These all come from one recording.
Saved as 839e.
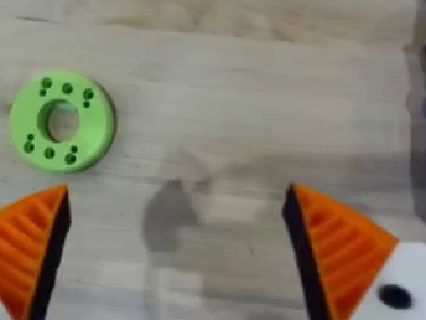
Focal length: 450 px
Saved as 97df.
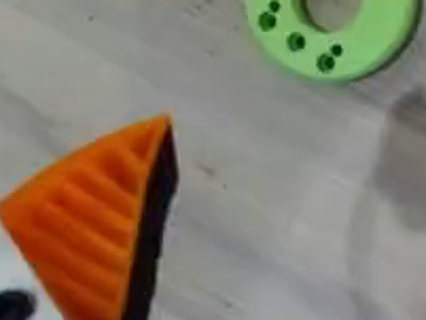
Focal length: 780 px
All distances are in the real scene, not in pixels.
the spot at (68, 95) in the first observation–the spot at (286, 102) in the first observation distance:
0.186 meters
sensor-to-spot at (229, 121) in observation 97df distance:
0.437 meters
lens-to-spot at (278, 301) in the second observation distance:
0.438 meters
